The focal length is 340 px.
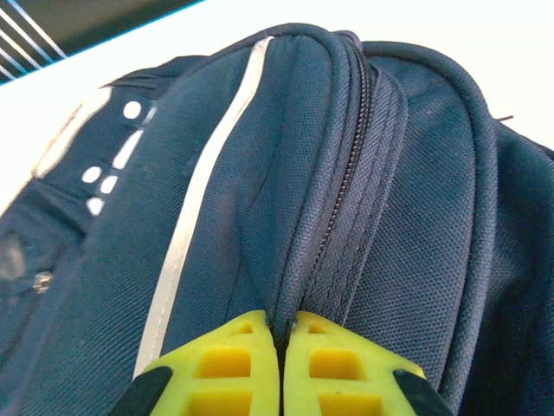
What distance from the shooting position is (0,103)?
16.74 inches

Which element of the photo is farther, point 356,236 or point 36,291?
point 36,291

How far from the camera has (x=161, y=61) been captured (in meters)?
0.414

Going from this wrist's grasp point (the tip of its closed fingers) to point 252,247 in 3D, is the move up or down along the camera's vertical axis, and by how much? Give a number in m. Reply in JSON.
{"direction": "up", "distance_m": 0.022}

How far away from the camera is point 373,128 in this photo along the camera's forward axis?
90 mm

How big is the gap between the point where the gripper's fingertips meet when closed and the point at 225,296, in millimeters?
25

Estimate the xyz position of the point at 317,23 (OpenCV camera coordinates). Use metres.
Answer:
(0.049, -0.222, 0.404)

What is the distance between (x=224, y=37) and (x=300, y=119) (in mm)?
379

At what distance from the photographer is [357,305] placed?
0.288 ft

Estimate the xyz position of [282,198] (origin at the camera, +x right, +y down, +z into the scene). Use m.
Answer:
(0.002, -0.003, 0.091)

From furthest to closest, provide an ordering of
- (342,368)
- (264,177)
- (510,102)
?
(510,102), (264,177), (342,368)

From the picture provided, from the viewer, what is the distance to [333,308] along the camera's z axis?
8.6cm

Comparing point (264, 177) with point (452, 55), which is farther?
point (452, 55)

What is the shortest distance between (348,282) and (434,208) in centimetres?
3.0

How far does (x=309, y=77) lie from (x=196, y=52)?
14.38 inches

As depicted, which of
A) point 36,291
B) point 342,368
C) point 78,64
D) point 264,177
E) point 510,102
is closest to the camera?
point 342,368

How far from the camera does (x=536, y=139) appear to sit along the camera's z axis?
12.84 inches

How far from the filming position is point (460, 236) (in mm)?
84

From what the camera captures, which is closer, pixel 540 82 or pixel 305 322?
pixel 305 322

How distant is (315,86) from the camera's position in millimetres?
96

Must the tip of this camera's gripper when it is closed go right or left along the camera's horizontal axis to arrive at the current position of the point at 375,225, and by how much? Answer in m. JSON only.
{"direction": "right", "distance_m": 0.025}

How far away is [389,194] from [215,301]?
0.064m

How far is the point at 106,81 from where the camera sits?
41.5cm

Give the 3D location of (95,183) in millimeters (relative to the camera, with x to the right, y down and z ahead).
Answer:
(-161, -21, 297)

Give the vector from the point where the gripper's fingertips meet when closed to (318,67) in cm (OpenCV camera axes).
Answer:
(1.1, -7.5, 0.5)

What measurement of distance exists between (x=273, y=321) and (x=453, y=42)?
0.412m

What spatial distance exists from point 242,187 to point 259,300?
38 mm
